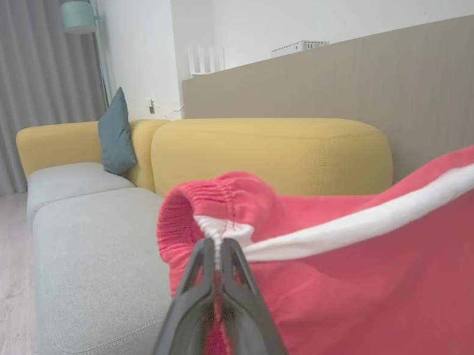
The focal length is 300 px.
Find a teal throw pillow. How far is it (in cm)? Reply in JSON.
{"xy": [120, 160], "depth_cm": 181.4}
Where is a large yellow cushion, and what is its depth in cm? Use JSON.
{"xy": [319, 157], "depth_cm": 67.7}
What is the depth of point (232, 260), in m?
0.092
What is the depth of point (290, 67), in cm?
105.5
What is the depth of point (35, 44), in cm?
298.8
